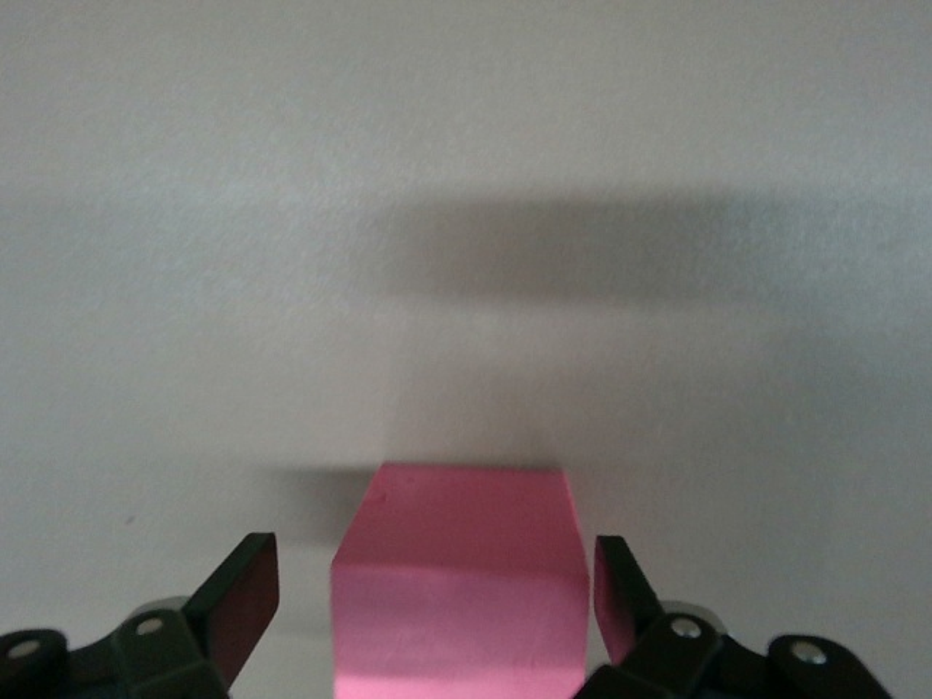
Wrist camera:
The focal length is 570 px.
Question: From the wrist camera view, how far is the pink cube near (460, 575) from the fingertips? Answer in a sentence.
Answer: The distance from the fingertips to the pink cube near (460, 575) is 41 mm.

